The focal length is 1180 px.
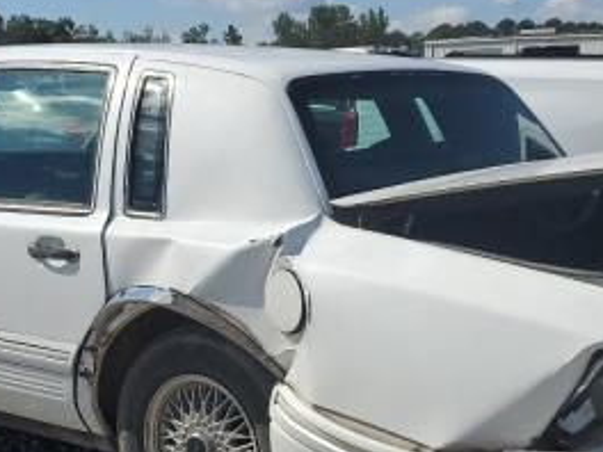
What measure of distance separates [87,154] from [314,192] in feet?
3.03

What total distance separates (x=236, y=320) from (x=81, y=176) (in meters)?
0.90

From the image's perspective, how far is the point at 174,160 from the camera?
366 centimetres

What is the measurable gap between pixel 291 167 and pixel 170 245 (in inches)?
17.2

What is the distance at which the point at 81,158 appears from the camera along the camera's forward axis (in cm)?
393

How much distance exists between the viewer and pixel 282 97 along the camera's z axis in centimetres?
360

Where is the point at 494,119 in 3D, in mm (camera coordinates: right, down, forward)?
(684, -373, 4294)

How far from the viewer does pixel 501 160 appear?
13.6ft

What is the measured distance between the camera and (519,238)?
3251mm

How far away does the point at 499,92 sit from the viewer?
4469 mm

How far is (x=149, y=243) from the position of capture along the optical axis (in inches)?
141

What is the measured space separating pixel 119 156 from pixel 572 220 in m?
1.43

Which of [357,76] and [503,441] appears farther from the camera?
[357,76]

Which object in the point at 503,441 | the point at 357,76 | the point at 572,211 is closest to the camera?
the point at 503,441

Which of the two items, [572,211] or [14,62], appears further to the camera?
[14,62]

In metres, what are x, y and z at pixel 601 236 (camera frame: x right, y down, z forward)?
(0.82, 0.03, 3.29)

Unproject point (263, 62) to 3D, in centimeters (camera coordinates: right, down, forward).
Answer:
(-12, -51, 379)

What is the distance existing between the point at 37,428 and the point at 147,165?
1044 mm

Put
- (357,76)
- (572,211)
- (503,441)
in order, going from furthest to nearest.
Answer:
(357,76)
(572,211)
(503,441)

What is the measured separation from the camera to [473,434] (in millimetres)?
2809

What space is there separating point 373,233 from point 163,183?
2.60 feet

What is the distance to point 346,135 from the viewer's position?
3.70m

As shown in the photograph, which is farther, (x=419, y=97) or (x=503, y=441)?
(x=419, y=97)
